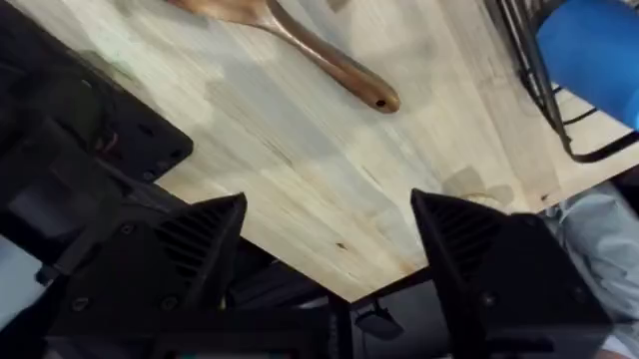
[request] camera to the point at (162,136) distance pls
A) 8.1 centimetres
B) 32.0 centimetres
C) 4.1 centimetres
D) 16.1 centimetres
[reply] B)
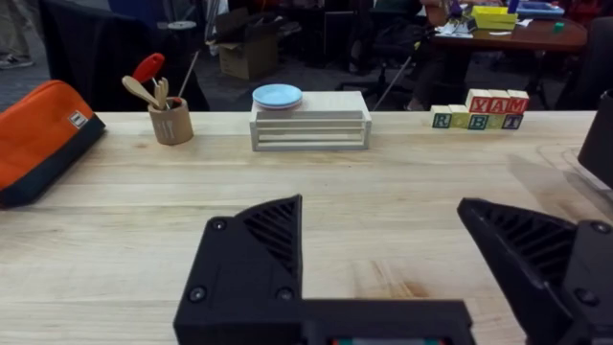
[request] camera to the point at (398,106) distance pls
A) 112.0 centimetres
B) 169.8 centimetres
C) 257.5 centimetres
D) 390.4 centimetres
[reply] C)
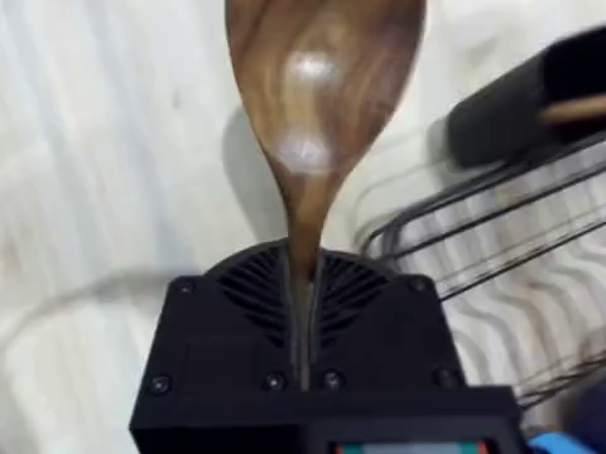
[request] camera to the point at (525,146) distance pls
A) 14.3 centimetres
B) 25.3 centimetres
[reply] B)
